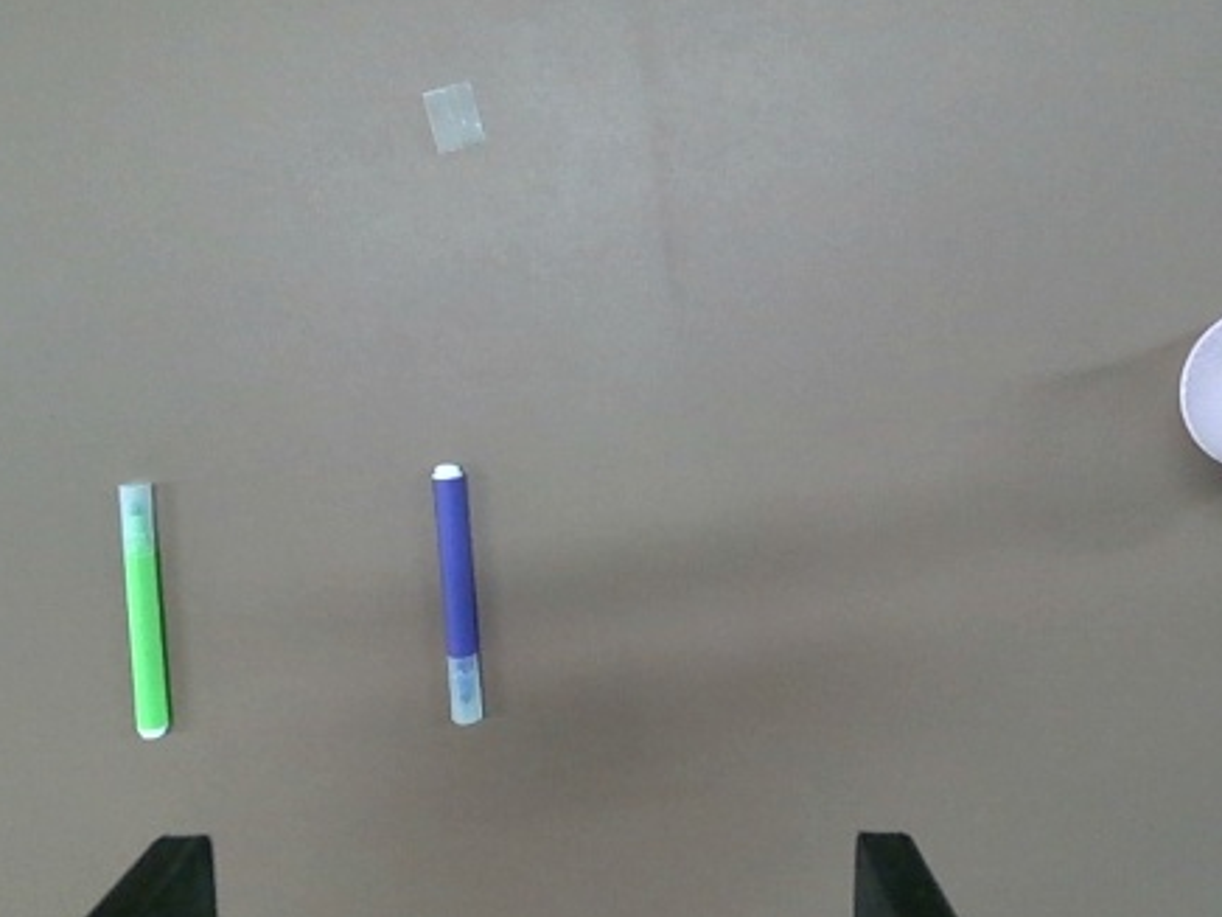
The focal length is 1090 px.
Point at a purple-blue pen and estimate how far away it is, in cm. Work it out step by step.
Location: (449, 480)
Edges: (448, 463), (468, 723)
Span in pixels = √((468 − 448)² + (723 − 463)²) = 261 px
True span ≈ 13.5 cm
Depth = focal length × true span / span in pixels = 1090 × 13.5 / 261 = 56.4 cm
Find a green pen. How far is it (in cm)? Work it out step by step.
Location: (133, 494)
Edges: (134, 483), (154, 738)
Span in pixels = √((154 − 134)² + (738 − 483)²) = 256 px
True span ≈ 13.3 cm
Depth = focal length × true span / span in pixels = 1090 × 13.3 / 256 = 56.6 cm
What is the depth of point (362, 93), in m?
0.53
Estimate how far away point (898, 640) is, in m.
0.55
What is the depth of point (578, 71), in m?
0.52
